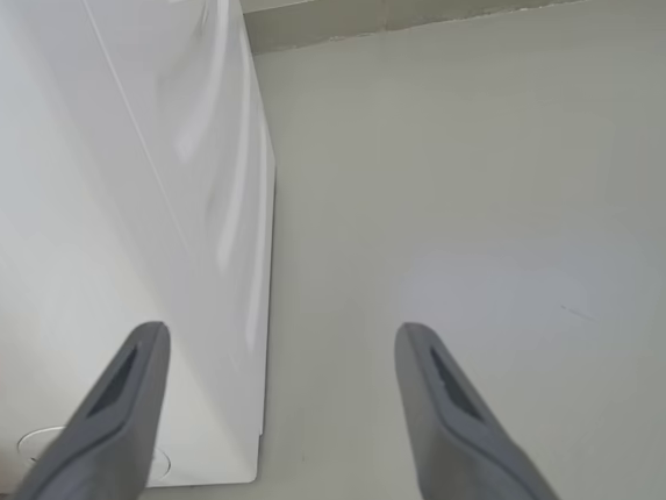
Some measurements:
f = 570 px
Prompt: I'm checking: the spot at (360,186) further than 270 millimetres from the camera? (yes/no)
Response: Yes.

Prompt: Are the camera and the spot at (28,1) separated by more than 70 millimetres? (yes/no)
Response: Yes.

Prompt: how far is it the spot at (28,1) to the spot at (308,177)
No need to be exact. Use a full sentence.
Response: A string stretched from the spot at (28,1) to the spot at (308,177) would measure 493 millimetres.

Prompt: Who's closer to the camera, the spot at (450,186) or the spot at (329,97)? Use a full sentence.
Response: For the spot at (450,186) versus the spot at (329,97), closer to the camera is the spot at (450,186).

